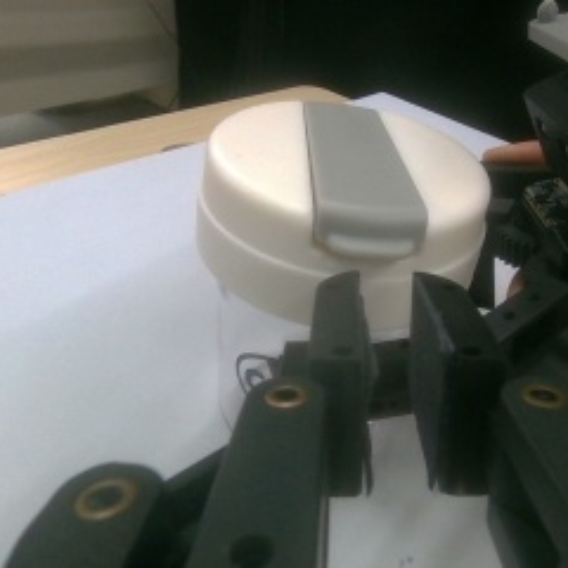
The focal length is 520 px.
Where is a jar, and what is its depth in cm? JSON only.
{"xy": [344, 202], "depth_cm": 10.1}
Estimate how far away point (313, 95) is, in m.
0.598
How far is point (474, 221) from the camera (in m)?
0.117
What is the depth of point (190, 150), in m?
0.390
